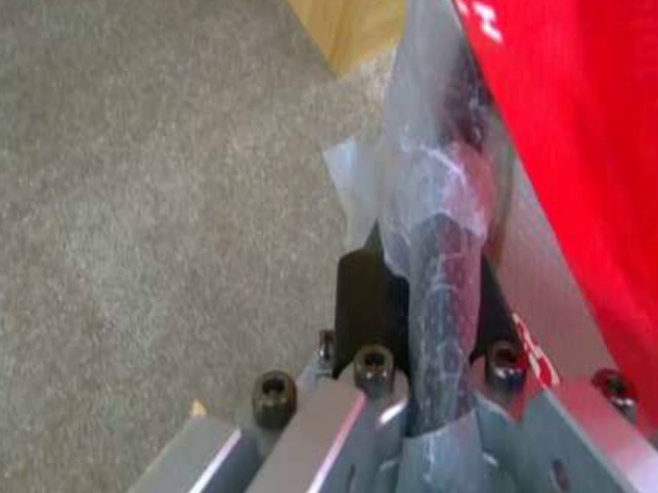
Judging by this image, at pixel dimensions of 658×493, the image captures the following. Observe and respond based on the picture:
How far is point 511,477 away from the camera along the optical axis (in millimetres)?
98

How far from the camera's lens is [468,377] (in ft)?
0.337

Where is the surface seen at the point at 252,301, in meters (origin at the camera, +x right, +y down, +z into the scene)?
(-0.070, 0.038, 0.468)

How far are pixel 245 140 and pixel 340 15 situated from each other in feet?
0.467

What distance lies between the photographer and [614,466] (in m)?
0.072

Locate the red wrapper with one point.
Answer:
(586, 108)

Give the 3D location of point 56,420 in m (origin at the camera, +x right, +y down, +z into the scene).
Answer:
(-0.210, 0.101, 0.397)

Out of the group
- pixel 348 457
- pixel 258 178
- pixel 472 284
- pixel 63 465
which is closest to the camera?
pixel 348 457

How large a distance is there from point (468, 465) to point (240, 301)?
383mm

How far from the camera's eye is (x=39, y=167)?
46.0 cm

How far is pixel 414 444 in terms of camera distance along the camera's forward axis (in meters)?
0.098

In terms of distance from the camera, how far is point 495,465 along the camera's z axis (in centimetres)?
9.9

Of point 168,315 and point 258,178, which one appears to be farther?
point 258,178

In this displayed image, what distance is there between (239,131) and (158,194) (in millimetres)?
97

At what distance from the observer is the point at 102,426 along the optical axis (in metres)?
0.403

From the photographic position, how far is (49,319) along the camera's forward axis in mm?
420

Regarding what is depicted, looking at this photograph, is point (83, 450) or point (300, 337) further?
point (300, 337)

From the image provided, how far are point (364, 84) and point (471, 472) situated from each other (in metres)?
0.519
